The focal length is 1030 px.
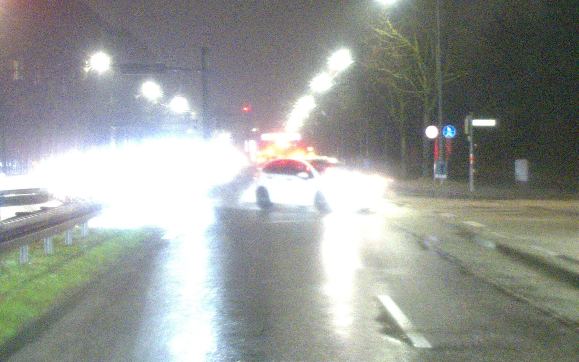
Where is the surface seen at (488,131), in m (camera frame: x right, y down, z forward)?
(8.96, -2.02, 45.95)

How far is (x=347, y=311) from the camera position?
1053cm

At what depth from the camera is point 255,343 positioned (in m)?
8.75

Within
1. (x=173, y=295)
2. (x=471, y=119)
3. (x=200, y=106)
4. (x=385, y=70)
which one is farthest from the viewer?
(x=385, y=70)

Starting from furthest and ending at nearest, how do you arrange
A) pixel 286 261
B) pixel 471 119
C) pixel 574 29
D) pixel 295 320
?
pixel 574 29
pixel 471 119
pixel 286 261
pixel 295 320

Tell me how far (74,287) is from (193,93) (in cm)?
3150

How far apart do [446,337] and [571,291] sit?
3493mm

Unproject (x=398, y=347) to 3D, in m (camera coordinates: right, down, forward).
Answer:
(0.92, 1.39, 8.53)

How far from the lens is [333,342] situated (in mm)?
8728

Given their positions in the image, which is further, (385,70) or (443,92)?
(385,70)

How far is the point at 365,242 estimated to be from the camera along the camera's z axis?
721 inches

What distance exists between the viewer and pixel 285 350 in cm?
842

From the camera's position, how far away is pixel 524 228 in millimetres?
21606

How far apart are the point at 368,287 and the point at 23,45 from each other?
50870 millimetres

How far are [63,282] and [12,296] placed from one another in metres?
1.15

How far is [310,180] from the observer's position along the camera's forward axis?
28084 millimetres

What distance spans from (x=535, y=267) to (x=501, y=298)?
3217 millimetres

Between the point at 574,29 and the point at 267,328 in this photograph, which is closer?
the point at 267,328

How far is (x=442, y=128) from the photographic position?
52.8 meters

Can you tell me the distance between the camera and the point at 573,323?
978 centimetres

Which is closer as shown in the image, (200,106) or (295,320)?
(295,320)

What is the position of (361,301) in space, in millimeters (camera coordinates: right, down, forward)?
(801, 1339, 11219)

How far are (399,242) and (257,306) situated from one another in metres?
7.51
